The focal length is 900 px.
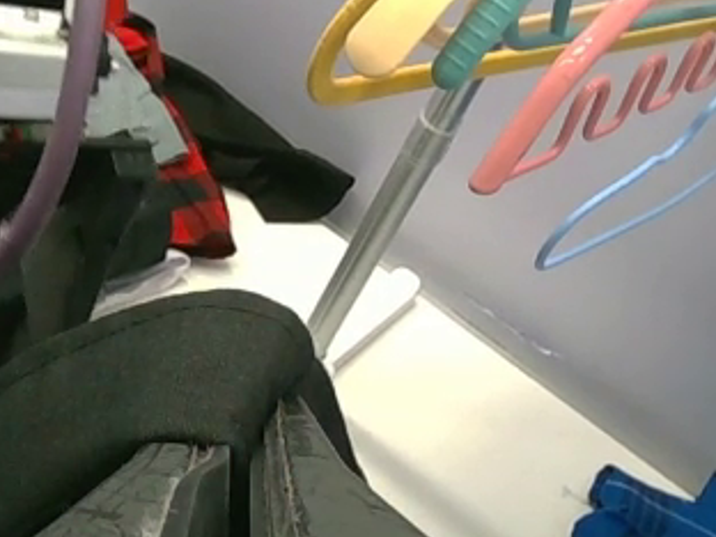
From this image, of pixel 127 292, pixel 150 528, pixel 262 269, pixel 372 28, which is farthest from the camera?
pixel 262 269

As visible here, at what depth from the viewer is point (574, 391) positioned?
2.741ft

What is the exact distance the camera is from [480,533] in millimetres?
664

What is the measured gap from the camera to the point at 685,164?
0.729 m

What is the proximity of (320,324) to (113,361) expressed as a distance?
534 millimetres

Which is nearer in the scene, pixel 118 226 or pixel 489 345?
pixel 118 226

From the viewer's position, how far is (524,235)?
32.46 inches

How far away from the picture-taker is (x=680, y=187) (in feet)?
2.419

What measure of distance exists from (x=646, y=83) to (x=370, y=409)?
0.389m

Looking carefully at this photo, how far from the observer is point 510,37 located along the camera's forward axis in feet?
1.179

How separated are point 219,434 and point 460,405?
2.180 feet

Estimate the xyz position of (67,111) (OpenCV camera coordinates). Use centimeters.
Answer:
(-8.8, -4.8, 26.6)

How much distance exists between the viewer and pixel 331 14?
0.838m

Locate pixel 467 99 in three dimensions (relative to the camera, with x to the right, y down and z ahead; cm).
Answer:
(6.1, -9.6, 52.8)

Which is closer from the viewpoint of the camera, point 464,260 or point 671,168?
point 671,168

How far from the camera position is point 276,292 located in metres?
0.786

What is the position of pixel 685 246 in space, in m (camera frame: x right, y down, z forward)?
(0.259, -0.017, 0.753)

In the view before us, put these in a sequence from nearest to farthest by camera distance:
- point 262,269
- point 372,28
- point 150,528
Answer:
point 150,528
point 372,28
point 262,269

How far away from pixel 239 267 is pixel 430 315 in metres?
0.182

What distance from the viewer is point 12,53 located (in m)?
0.264

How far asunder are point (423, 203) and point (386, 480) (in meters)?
0.297

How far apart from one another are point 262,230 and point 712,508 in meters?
0.449
